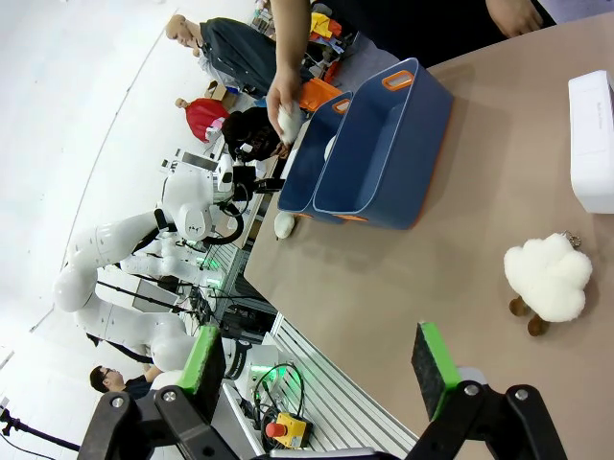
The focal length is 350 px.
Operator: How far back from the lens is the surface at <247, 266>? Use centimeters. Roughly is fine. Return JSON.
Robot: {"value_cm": 117}
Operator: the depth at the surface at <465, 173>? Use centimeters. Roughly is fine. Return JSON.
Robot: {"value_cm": 45}
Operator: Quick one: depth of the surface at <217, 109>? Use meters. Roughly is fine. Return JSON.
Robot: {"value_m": 4.47}
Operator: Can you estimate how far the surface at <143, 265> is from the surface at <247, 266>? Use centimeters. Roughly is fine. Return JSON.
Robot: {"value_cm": 94}
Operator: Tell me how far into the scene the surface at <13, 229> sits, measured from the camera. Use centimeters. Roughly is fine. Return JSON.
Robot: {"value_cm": 337}
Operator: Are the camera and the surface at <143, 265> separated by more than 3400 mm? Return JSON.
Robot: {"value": false}
